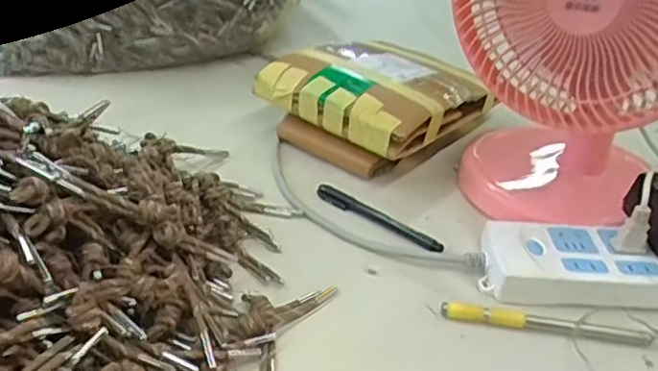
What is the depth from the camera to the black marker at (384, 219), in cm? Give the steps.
Opposite edges: (316, 188), (443, 251)
Actual size parallel to the image plane: about 12.8 cm
Apparent size = sqrt((443 - 316)^2 + (251 - 188)^2) = 142 px
Focal length: about 630 px
Distance = focal length * actual size / apparent size = 630 * 12.8 / 142 = 56.8 cm
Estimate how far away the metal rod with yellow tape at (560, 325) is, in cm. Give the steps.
Opposite edges: (440, 308), (655, 338)
Actual size parallel to the image plane: about 15.9 cm
Apparent size = sqrt((655 - 440)^2 + (338 - 308)^2) = 217 px
Distance = focal length * actual size / apparent size = 630 * 15.9 / 217 = 46.2 cm
